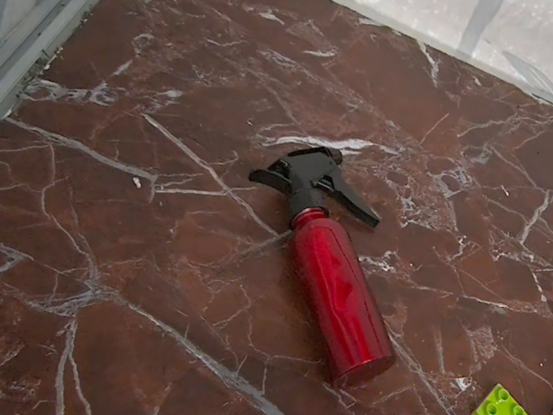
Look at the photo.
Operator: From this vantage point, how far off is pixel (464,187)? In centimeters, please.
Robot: About 46.0 cm.
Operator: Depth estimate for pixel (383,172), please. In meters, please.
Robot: About 0.455 m.
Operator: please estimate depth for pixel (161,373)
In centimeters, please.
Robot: About 33.5 cm.
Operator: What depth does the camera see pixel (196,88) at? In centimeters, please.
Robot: About 47.7 cm.
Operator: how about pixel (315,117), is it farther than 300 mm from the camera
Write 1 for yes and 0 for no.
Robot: 1
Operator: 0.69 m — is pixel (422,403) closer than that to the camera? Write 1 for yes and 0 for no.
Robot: 1
